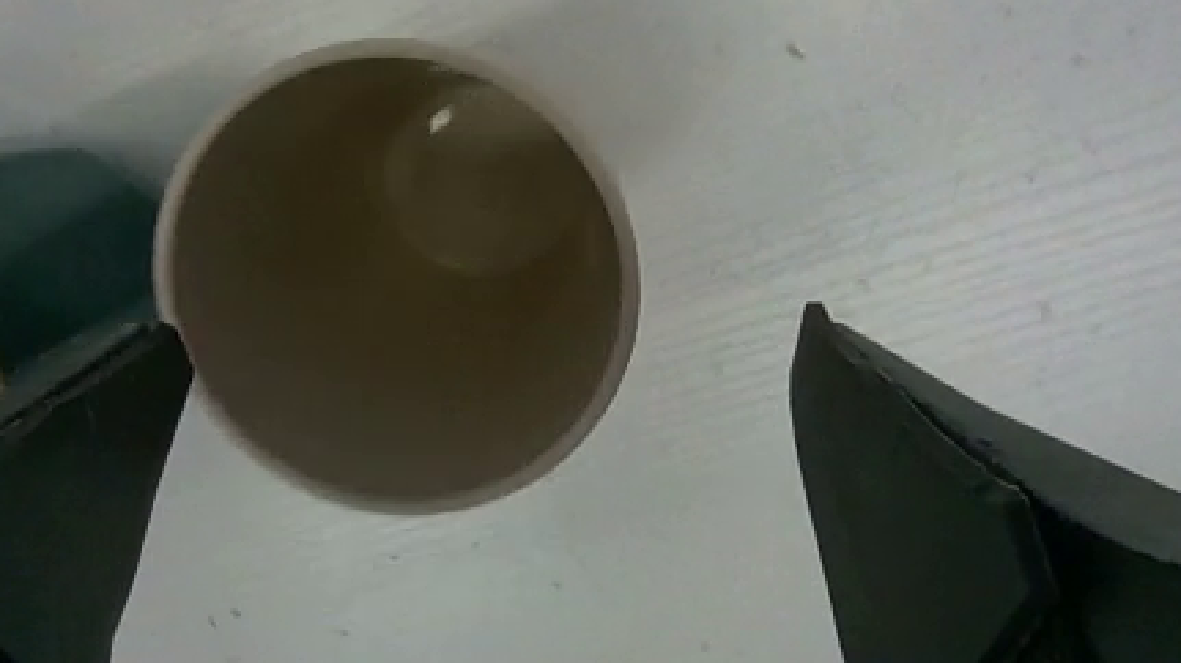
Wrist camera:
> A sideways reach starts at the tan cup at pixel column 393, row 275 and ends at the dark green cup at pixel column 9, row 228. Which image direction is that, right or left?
left
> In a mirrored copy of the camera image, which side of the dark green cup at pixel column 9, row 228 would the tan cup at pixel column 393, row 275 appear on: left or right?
left
